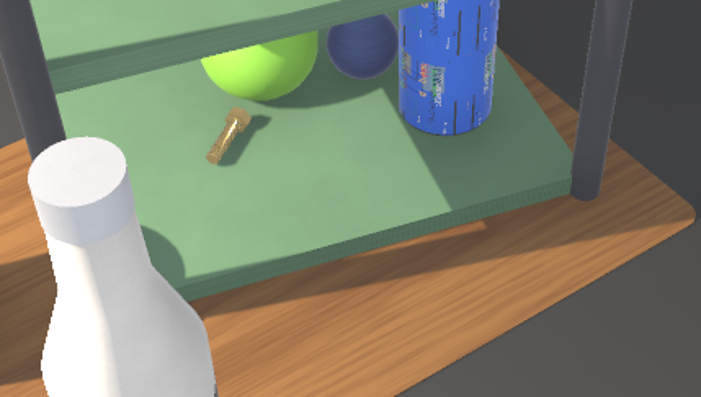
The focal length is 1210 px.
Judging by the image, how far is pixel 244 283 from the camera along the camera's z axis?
0.63 m

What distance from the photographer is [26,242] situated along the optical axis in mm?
655

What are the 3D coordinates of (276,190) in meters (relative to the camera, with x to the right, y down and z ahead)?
(-0.040, -0.004, 0.660)

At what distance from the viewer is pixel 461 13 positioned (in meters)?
0.62

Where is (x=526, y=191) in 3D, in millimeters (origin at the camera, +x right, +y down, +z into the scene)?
(95, -4, 656)

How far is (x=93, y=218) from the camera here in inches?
14.18

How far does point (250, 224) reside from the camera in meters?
0.64

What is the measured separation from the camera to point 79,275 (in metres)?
0.38

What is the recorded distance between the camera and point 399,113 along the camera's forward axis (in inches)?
27.53

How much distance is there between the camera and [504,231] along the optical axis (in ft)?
2.14

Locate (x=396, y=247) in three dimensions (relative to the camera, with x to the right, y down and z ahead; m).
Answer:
(0.024, 0.026, 0.646)

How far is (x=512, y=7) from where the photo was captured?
786mm
